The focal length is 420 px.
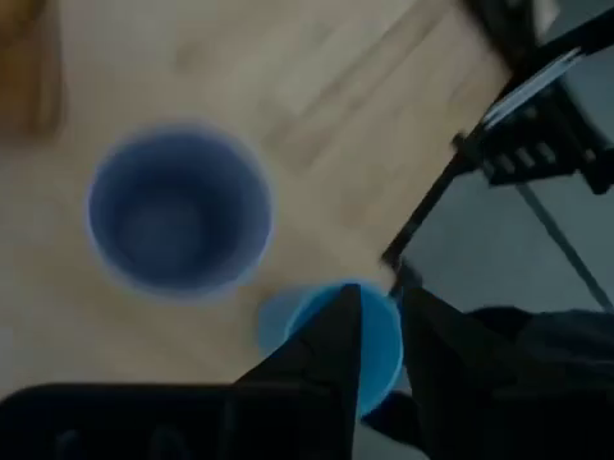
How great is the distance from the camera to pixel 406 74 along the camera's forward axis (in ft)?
1.885

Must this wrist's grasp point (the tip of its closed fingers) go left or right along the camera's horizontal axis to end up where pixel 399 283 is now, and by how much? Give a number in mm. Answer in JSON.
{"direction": "right", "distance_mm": 66}

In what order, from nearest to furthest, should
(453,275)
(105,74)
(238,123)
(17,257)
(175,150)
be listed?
(175,150) → (17,257) → (105,74) → (238,123) → (453,275)

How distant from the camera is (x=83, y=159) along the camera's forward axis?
0.286 m

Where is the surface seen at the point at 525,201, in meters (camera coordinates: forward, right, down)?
(2.040, 1.125, -0.149)

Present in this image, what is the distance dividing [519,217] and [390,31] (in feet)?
5.772

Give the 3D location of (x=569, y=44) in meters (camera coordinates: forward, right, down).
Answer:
(0.575, 0.387, -0.274)

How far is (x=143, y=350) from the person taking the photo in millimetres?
293

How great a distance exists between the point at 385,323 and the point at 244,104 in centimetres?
33.0

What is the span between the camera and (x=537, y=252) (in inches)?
81.08

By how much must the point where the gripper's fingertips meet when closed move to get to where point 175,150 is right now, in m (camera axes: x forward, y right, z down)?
(0.111, -0.086, -0.061)

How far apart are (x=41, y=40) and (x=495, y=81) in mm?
610

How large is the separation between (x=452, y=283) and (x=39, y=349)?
1.765 m

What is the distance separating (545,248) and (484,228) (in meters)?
0.463

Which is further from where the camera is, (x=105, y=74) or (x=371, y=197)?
(x=371, y=197)

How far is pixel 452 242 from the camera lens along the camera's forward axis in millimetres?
1833

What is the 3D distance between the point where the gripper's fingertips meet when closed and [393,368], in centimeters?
15.8

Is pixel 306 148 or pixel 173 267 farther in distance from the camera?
pixel 306 148

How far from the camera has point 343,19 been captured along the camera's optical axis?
0.540 m

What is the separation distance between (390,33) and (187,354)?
0.492 metres

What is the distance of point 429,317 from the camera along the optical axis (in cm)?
8.1

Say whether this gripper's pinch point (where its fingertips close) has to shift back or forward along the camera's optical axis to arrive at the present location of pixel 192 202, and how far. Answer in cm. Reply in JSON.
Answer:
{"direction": "forward", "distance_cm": 19.6}

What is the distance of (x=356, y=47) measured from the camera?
54.5 centimetres

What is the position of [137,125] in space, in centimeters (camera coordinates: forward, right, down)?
(30.1, -11.8, -7.3)

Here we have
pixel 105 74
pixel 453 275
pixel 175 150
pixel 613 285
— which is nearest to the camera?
pixel 175 150

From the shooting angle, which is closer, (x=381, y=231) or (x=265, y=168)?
(x=265, y=168)

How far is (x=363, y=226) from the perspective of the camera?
1.769ft
